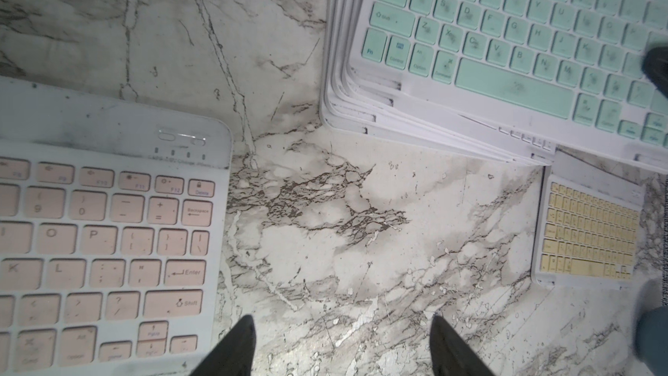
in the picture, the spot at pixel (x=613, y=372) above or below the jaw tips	below
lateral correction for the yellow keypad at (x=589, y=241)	right
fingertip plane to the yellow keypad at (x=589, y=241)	21 centimetres
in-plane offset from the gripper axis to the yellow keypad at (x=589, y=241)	34 centimetres to the right and 13 centimetres down
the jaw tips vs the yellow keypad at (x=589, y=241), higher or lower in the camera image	lower
